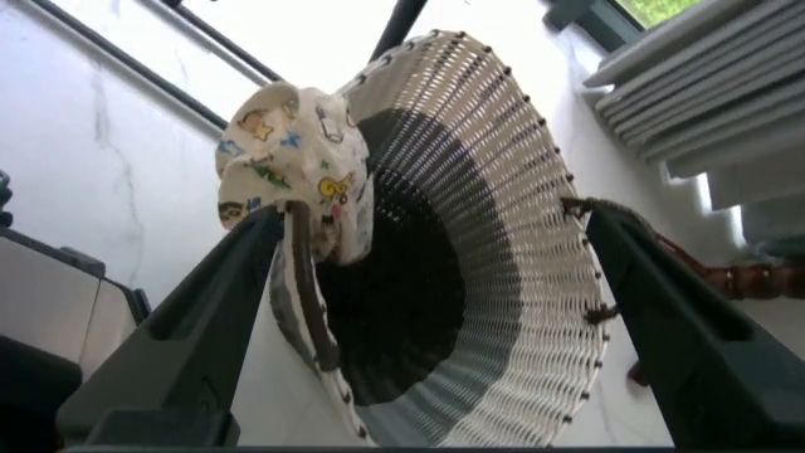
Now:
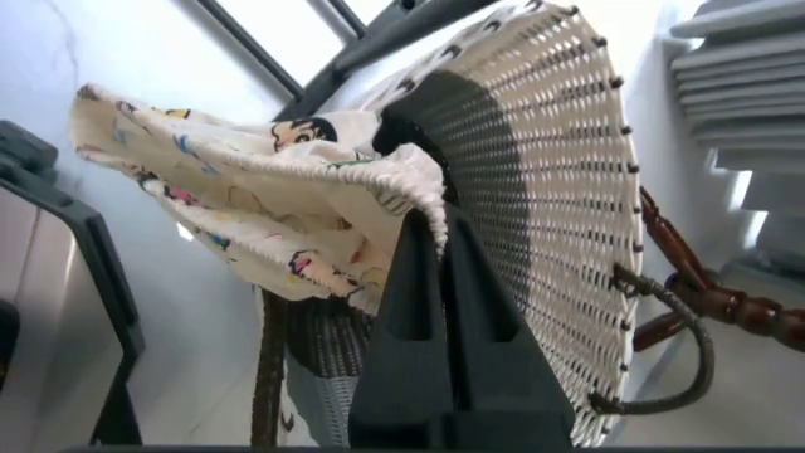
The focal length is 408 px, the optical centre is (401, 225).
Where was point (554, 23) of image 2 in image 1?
[460, 57]
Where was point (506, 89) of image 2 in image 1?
[450, 120]
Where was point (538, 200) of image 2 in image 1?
[505, 199]
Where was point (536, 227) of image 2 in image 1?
[511, 222]
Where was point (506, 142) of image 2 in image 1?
[465, 164]
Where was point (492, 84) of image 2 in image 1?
[439, 120]
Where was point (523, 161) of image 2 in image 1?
[483, 173]
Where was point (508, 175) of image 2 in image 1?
[477, 190]
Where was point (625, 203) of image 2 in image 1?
[558, 162]
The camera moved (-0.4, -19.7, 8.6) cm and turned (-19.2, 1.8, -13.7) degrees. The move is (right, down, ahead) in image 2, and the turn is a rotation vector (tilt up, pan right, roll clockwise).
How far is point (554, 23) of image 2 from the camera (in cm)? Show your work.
In image 1: (460, 57)
Lens distortion: small
Corrected for the turn = (460, 57) rotated by (19.2, -1.8, 13.7) degrees = (524, -110)
Parallax in y = -110 - 23 = -133 px
Pixels from centre = -110 - 225 = -335 px
Depth = (focal length * move down - pixels from centre * move ahead) / parallax = (408 * (-19.7) - (-335) * 8.6) / (-133) = (-8037.6 - (-2881)) / (-133) = -5156.6 / (-133) = 38.8 cm
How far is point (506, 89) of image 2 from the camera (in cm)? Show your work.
In image 1: (450, 120)
Lens distortion: small
Corrected for the turn = (450, 120) rotated by (19.2, -1.8, 13.7) degrees = (489, -27)
Parallax in y = -27 - 89 = -116 px
Pixels from centre = -27 - 225 = -252 px
Depth = (focal length * move down - pixels from centre * move ahead) / parallax = (408 * (-19.7) - (-252) * 8.6) / (-116) = (-8037.6 - (-2167.2)) / (-116) = -5870.4 / (-116) = 50.6 cm
